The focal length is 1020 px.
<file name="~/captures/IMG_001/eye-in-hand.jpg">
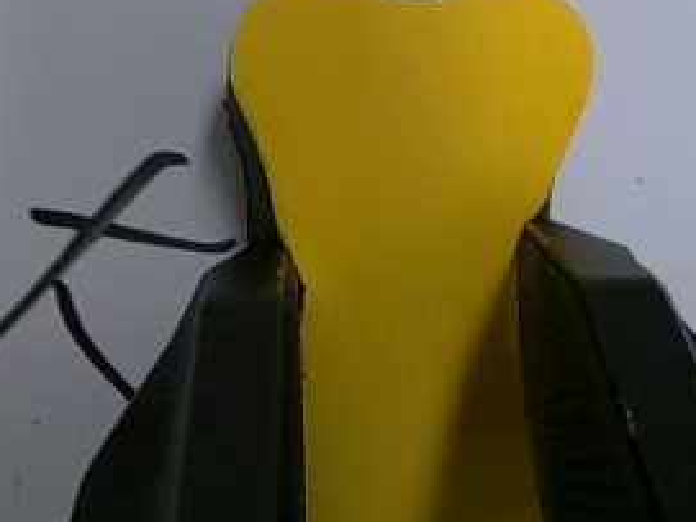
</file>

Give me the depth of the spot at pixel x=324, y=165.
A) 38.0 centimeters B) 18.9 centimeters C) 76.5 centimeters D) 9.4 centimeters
D
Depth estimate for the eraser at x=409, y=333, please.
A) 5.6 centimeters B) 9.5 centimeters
B
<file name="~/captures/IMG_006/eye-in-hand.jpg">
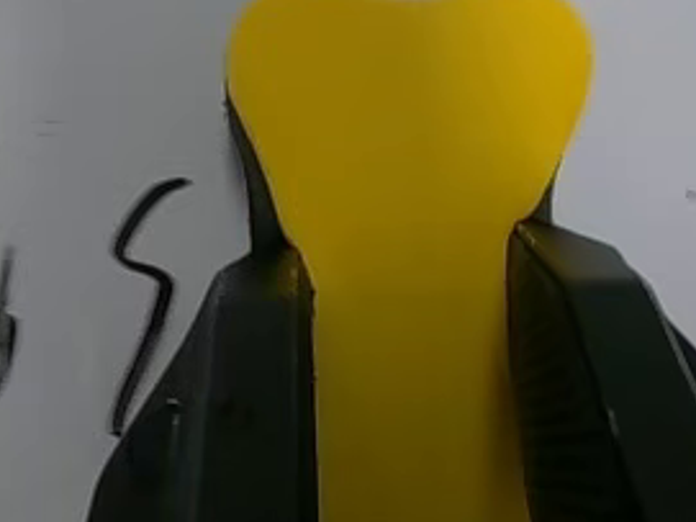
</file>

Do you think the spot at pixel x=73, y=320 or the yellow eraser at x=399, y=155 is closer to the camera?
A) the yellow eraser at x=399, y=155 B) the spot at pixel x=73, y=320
A
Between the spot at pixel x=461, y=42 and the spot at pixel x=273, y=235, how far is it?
2.5 centimeters
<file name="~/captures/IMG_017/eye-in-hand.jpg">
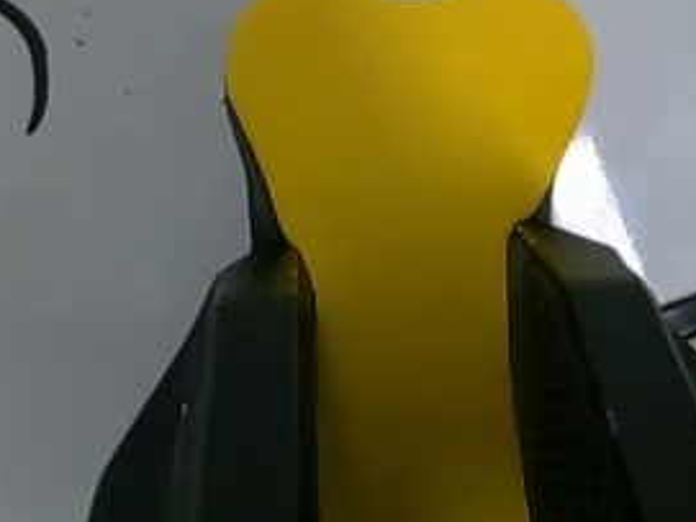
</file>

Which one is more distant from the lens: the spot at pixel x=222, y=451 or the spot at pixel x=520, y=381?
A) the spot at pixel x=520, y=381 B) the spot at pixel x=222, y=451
A
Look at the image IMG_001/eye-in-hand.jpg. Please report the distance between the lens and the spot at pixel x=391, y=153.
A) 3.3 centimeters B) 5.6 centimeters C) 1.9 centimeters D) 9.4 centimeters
D
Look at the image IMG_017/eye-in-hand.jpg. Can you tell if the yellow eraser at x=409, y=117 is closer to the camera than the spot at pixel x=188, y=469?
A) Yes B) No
B
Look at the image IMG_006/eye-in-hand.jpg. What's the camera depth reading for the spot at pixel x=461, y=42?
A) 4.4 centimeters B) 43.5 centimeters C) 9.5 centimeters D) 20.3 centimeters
C
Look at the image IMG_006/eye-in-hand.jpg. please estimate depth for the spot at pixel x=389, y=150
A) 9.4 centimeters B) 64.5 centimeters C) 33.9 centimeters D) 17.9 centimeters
A
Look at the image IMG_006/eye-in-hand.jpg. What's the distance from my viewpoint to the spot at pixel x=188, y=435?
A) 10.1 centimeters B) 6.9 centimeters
B
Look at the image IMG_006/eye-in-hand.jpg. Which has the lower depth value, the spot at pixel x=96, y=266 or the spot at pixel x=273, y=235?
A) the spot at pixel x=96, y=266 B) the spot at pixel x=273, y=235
B
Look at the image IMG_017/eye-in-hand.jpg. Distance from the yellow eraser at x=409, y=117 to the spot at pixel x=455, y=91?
0.5 centimeters
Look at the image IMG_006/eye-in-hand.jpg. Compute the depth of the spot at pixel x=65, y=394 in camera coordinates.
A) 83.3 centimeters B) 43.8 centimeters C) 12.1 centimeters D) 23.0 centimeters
C
